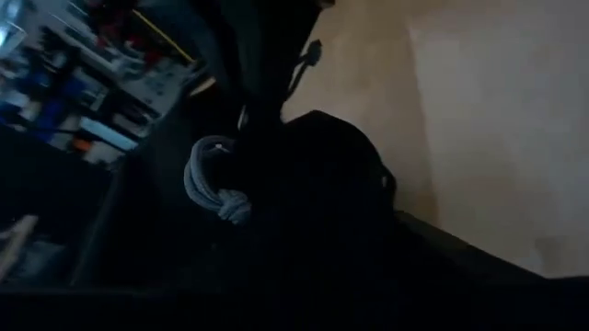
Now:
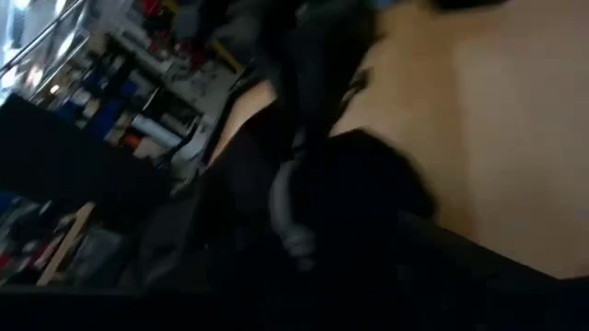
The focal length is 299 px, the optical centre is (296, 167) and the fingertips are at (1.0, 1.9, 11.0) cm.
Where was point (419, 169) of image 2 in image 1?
[377, 150]
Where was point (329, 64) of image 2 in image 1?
[268, 27]
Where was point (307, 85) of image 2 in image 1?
[247, 54]
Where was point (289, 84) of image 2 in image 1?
[228, 55]
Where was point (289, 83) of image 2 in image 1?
[228, 54]
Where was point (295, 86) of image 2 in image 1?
[237, 59]
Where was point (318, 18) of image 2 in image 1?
out of view
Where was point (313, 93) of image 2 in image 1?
[253, 62]
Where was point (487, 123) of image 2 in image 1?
[442, 103]
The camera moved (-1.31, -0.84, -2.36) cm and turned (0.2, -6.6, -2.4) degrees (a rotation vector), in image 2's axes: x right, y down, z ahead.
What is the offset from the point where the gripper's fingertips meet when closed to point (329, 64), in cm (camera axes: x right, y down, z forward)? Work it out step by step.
Match in image 1: (268, 27)
Lens distortion: small
Without the rotation = (268, 27) rotated by (-0.2, 6.6, 2.4) degrees = (308, 28)
Shift in y = 28 - 64 = -36 px
Pixels from centre = 28 - 167 = -139 px
Depth = (focal length * move down - pixels from centre * move ahead) / shift = (299 * (-0.84) - (-139) * (-2.36)) / (-36) = (-251.16 - 328.04) / (-36) = -579.2 / (-36) = 16.1 cm
Right of the camera = (x - centre x) * depth / focal length = (329 - 296) * 16.1 / 299 = 1.8 cm
Down from the camera = (y - centre y) * depth / focal length = (64 - 167) * 16.1 / 299 = -5.5 cm
From the fingertips = (right, down, depth) - fingertips = (1.8, -5.5, 16.1) - (1.0, 1.9, 11.0) = (0.8, -7.4, 5.1) cm
Would closing now pinch that exact spot? no
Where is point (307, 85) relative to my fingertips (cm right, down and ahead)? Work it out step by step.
Match in image 1: (247, 54)
Lens distortion: small
Without the rotation = (247, 54) rotated by (-0.2, 6.6, 2.4) degrees = (287, 55)
Shift in y = 55 - 85 = -30 px
Pixels from centre = 55 - 167 = -112 px
Depth = (focal length * move down - pixels from centre * move ahead) / shift = (299 * (-0.84) - (-112) * (-2.36)) / (-30) = (-251.16 - 264.32) / (-30) = -515.48 / (-30) = 17.2 cm
Right of the camera = (x - centre x) * depth / focal length = (307 - 296) * 17.2 / 299 = 0.6 cm
Down from the camera = (y - centre y) * depth / focal length = (85 - 167) * 17.2 / 299 = -4.7 cm
From the fingertips = (right, down, depth) - fingertips = (0.6, -4.7, 17.2) - (1.0, 1.9, 11.0) = (-0.4, -6.6, 6.2) cm
Would closing now pinch that exact spot? no
